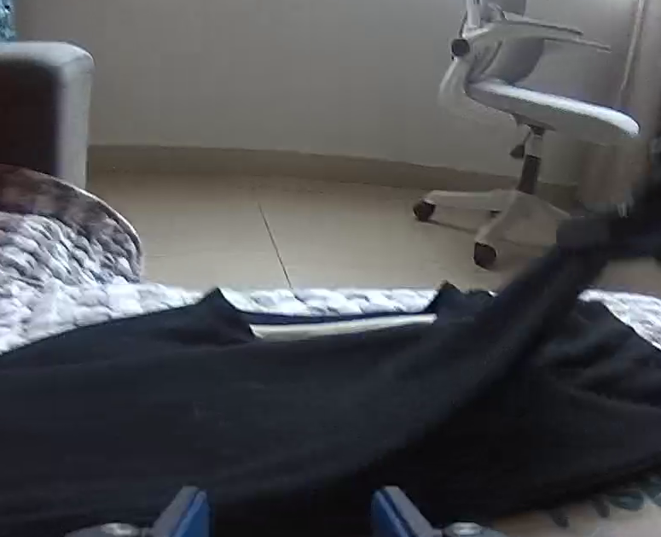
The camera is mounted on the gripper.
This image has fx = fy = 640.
### The black T-shirt near column 170, row 428 vs the office chair near column 518, row 95: is the first one nearer the camera?
yes

### does pixel column 436, row 183 exceed 10 ft in distance from the camera
no

### i need the depth for pixel column 453, row 189
7.6 ft

### Find the distance between pixel column 347, row 516 and the camera.
0.7 ft

